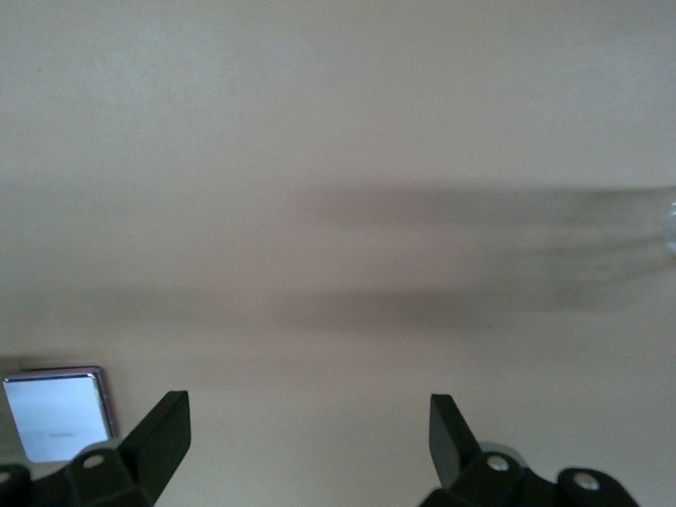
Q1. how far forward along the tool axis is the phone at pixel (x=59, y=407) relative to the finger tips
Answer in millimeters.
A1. The phone at pixel (x=59, y=407) is 175 mm ahead.

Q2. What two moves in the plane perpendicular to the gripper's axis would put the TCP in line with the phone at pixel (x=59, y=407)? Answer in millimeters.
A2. Move 228 mm left and 91 mm down.

